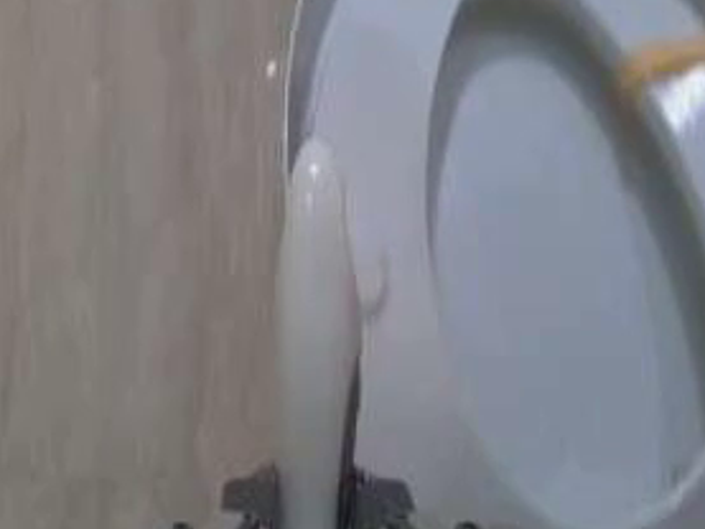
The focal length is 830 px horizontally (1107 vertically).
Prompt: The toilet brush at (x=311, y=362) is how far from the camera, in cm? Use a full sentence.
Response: From where the picture was taken, the toilet brush at (x=311, y=362) is about 20.6cm away.

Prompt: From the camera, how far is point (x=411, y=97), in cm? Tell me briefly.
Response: Point (x=411, y=97) sits 59.1cm from the camera.

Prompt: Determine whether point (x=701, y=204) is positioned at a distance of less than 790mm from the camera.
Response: yep

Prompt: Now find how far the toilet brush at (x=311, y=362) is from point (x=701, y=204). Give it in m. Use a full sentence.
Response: The estimated distance from the toilet brush at (x=311, y=362) to point (x=701, y=204) is 0.457m.

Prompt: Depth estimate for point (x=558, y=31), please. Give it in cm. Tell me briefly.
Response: Point (x=558, y=31) sits 65.0cm from the camera.

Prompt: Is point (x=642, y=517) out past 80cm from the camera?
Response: nope

